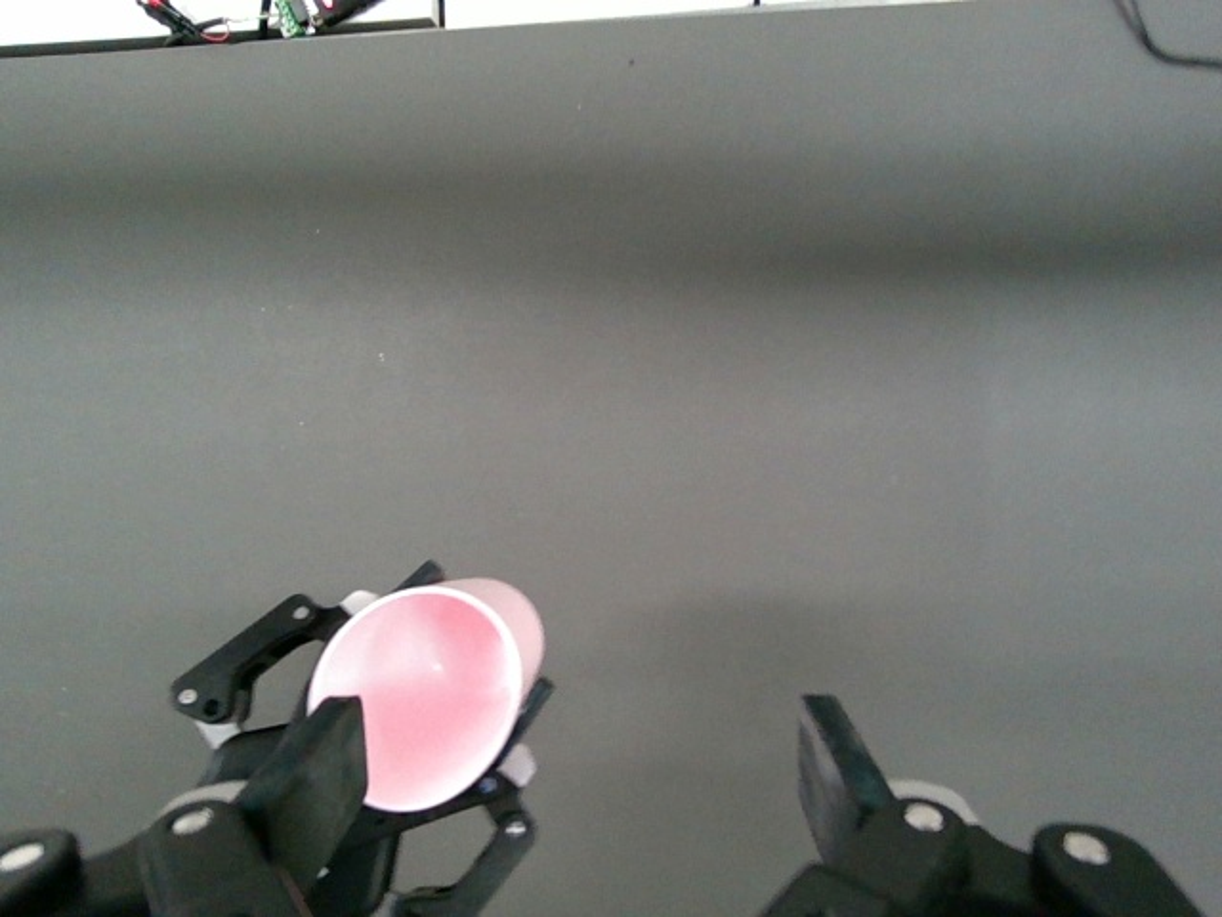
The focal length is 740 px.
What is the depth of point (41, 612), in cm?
60.3
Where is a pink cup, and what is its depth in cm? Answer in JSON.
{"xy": [440, 660], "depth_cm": 31.5}
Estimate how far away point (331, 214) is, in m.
0.567
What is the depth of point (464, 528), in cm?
56.6
